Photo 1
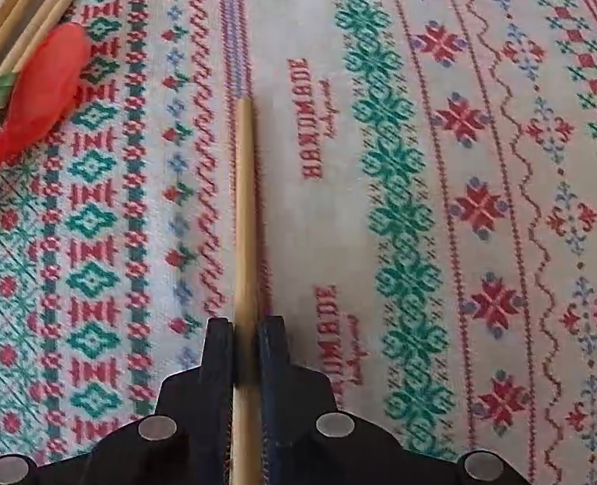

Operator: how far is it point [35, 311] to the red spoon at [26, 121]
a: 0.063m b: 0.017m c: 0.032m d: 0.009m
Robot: a
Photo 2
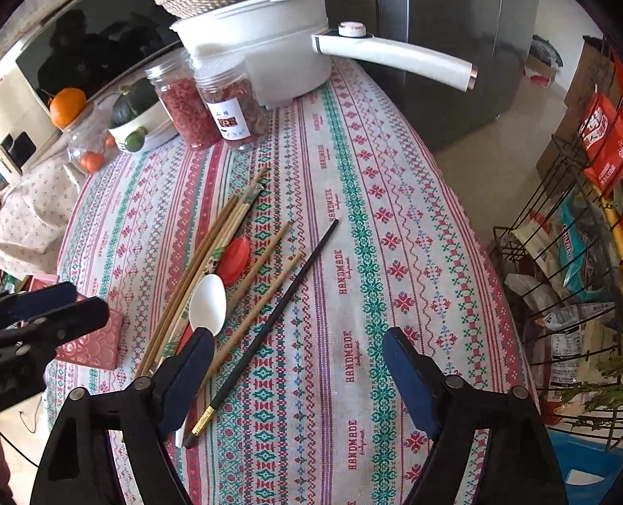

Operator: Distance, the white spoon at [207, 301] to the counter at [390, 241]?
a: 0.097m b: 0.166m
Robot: b
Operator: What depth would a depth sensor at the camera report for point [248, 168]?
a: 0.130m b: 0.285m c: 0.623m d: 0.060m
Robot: b
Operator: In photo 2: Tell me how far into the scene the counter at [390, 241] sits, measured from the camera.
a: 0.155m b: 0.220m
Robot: b
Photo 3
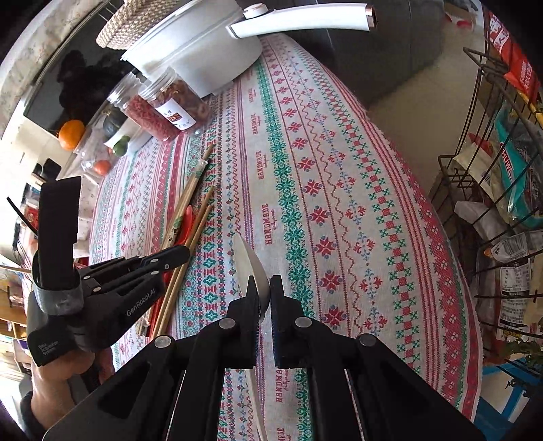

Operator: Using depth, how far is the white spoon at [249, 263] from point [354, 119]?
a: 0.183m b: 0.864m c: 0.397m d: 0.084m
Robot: a
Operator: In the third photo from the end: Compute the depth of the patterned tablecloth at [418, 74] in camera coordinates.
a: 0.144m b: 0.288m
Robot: a
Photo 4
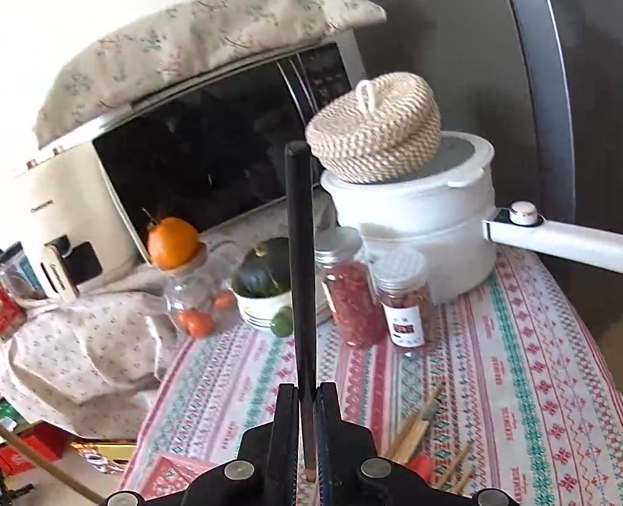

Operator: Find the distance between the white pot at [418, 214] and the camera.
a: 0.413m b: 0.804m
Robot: a
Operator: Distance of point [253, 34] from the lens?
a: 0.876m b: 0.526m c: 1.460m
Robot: b
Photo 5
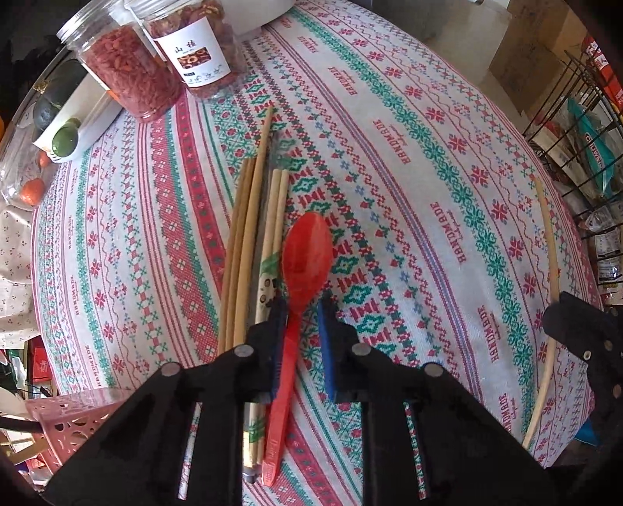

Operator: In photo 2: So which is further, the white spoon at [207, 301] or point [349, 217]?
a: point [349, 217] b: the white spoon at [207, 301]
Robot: a
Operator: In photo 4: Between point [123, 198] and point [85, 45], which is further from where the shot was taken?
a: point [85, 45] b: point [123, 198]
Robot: a
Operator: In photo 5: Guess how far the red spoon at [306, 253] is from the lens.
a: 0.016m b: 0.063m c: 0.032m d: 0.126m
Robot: d
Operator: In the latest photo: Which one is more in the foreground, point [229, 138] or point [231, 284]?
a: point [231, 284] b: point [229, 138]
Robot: a
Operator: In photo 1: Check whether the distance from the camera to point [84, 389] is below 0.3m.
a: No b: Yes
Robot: b
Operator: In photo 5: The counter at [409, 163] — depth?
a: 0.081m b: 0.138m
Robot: b
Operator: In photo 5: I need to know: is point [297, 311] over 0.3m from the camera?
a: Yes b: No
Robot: b
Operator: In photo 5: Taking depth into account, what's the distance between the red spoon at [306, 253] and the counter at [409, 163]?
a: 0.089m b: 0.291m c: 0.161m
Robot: a
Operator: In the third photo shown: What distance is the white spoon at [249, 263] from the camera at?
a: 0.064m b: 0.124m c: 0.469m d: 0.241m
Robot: b
